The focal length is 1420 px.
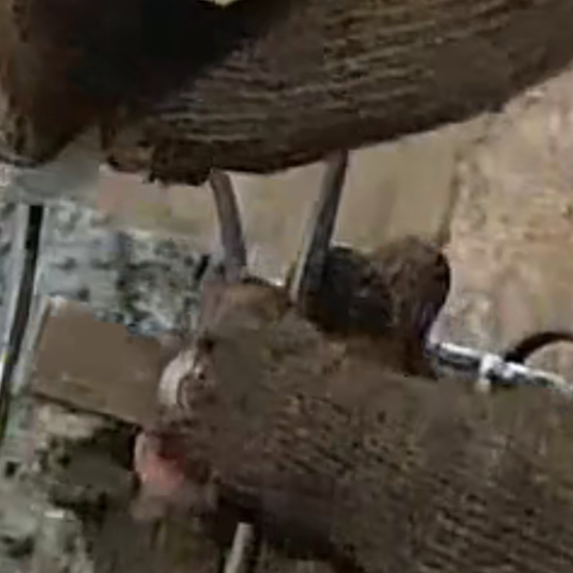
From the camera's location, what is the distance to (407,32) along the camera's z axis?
0.667ft

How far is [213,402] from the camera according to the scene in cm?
23.6

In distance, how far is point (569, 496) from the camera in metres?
0.22

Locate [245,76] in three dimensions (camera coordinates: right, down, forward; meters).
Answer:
(-0.006, -0.032, 0.215)

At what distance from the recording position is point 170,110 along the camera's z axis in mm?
221

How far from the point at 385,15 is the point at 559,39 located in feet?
0.09

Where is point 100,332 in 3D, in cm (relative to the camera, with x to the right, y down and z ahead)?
(-3.3, 0.8, 25.2)

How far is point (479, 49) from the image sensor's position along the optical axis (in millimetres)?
205

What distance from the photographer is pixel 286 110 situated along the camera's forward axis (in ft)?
0.70

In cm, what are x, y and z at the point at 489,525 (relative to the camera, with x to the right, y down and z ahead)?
(3.1, 3.7, 22.0)

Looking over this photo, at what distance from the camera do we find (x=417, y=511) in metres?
0.22

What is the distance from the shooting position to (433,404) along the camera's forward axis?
22.7 centimetres

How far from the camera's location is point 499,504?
0.22m
